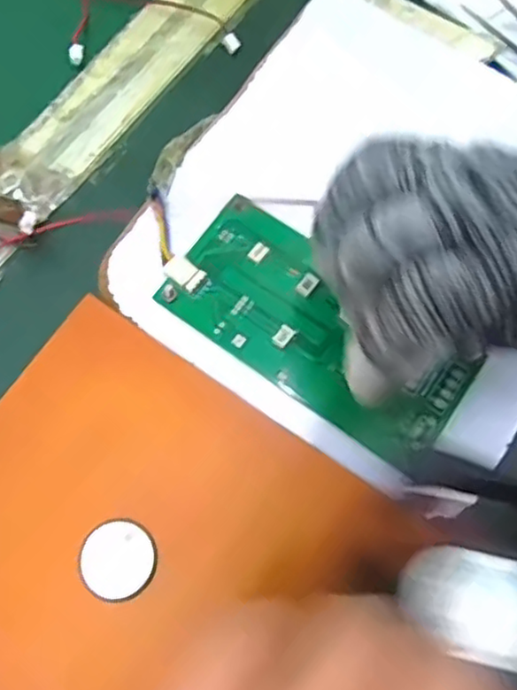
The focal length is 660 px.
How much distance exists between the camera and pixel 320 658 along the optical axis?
137 mm

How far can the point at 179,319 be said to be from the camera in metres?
0.292

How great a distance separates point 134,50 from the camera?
0.354 meters

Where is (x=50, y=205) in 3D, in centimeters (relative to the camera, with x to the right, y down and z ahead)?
(-10.5, -7.1, 32.5)

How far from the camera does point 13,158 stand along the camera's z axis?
0.327m

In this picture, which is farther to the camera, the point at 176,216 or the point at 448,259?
the point at 176,216

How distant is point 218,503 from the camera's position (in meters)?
0.271

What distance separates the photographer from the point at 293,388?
28.7 cm

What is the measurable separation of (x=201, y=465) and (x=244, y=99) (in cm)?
18.2

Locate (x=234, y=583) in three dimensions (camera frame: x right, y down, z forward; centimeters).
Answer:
(-1.0, 9.2, 26.0)

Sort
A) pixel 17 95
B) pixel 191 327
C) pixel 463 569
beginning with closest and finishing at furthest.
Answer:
pixel 463 569
pixel 191 327
pixel 17 95

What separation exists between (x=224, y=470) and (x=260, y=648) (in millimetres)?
135

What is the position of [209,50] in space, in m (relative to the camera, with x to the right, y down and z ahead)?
(-0.028, -0.161, 0.356)

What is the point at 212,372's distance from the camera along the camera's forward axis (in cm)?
28.6

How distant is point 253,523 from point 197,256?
0.391 feet

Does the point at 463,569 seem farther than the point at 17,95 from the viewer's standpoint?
No

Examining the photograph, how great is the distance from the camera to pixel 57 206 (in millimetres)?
326

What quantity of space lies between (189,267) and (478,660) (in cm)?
18.6

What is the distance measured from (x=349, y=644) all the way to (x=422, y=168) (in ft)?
0.466

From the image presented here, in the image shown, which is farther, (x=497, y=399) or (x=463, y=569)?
(x=497, y=399)

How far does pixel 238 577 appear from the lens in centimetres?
26.1

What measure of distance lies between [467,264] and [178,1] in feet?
0.842

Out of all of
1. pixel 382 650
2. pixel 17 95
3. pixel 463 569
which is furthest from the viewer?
pixel 17 95
